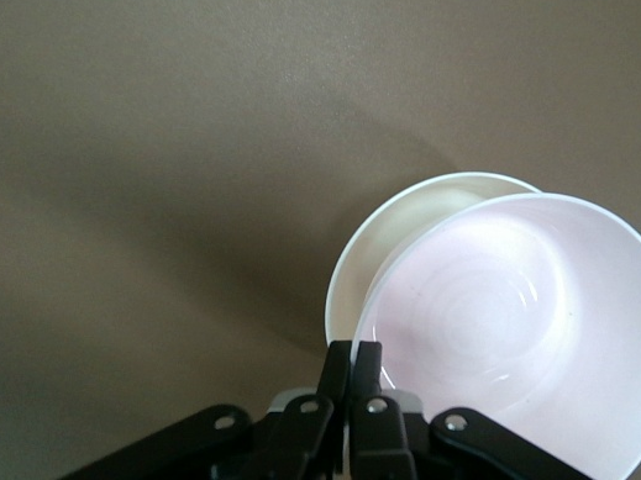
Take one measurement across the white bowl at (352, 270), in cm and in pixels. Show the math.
Actual size ≈ 10.2 cm
Opposite edges: (325, 304), (491, 173)
Apparent size = √((491 − 325)² + (304 − 173)²) = 211 px
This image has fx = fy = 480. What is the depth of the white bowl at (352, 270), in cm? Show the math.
Distance = focal length × actual size / apparent size = 480 × 10.2 / 211 = 23.2 cm
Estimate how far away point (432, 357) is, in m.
0.197
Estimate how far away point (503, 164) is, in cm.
23.9
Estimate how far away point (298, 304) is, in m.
0.232
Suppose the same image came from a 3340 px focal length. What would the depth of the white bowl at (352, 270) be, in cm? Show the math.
Distance = focal length × actual size / apparent size = 3340 × 10.2 / 211 = 161.5 cm
